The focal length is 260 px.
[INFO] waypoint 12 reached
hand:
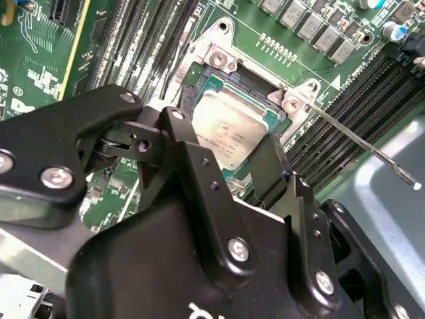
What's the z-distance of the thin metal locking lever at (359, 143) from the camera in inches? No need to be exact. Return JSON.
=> {"estimate_in": 4}
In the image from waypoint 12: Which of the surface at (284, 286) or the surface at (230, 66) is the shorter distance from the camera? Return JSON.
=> {"estimate": "surface at (284, 286)"}
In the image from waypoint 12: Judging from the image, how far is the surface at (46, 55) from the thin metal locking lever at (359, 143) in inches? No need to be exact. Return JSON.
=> {"estimate_in": 6}
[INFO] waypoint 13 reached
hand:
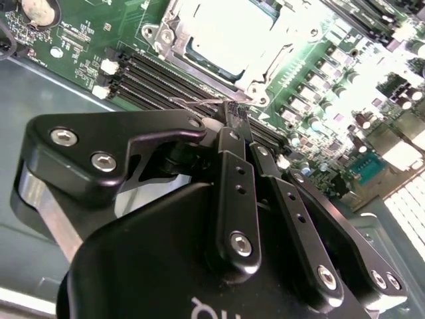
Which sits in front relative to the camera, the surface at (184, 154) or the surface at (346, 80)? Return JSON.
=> {"estimate": "surface at (184, 154)"}
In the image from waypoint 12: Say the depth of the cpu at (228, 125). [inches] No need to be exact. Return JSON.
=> {"estimate_in": 6}
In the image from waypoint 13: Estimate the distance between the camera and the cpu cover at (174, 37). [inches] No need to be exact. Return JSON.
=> {"estimate_in": 7}
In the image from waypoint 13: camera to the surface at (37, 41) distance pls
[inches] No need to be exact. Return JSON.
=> {"estimate_in": 7}
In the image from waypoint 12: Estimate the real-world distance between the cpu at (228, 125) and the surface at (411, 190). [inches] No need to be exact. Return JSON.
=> {"estimate_in": 4}
